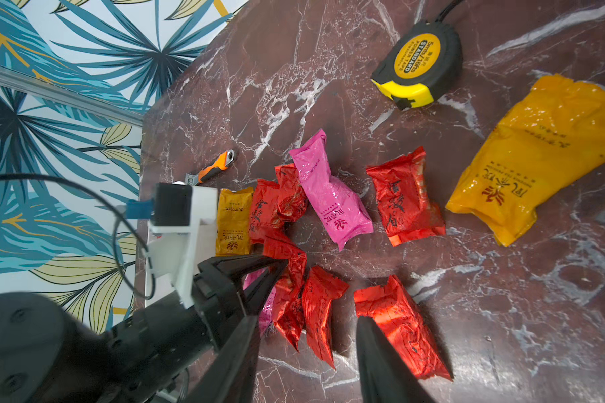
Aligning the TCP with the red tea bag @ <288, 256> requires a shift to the left.
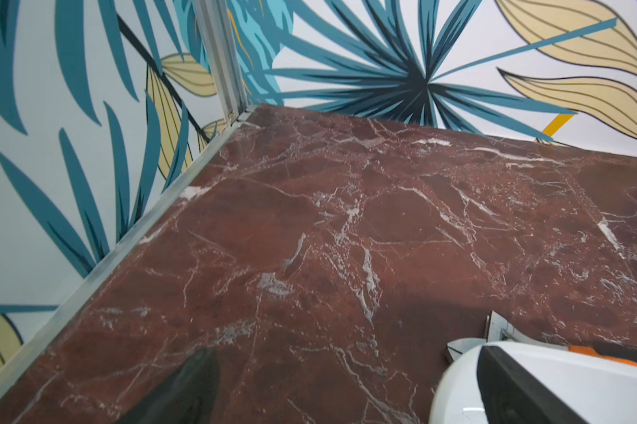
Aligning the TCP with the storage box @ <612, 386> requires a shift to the right.
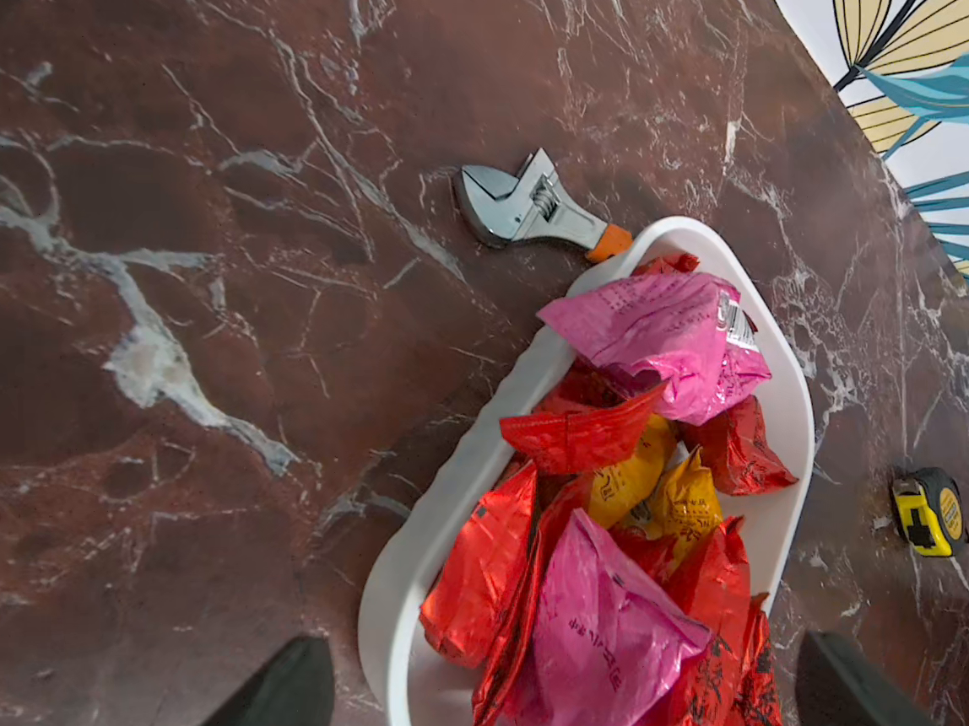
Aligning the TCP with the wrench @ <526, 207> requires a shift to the left.
